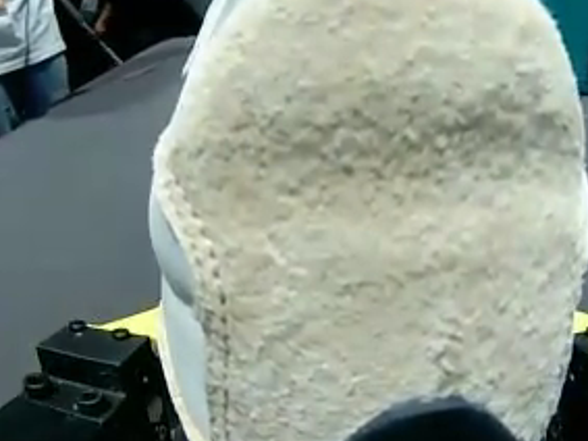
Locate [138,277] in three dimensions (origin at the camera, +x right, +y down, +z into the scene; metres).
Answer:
(-0.072, 0.028, 0.195)

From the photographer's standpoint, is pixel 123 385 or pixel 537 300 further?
pixel 123 385

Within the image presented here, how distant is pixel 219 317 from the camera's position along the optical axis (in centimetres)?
5.7

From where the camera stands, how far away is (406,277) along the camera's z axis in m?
0.05

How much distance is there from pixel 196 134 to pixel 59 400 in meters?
0.06

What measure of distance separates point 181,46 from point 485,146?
85.1 centimetres

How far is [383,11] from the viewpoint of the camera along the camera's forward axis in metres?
0.05

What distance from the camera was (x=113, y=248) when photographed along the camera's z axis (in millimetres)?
217

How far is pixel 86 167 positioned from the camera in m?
0.31

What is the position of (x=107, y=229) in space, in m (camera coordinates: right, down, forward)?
(-0.105, 0.008, 0.233)

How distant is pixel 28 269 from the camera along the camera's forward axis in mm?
202

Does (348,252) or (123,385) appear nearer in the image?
(348,252)

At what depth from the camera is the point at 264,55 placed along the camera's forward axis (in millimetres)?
51

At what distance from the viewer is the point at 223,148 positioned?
55 millimetres

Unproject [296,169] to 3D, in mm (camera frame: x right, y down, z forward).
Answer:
(0, -6, 53)

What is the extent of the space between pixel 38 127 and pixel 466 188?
48.0 cm

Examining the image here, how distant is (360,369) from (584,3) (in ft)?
1.46

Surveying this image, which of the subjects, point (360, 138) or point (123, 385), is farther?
point (123, 385)

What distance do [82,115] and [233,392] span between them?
46.1cm

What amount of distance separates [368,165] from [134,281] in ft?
0.55

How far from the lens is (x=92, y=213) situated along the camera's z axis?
0.822 ft
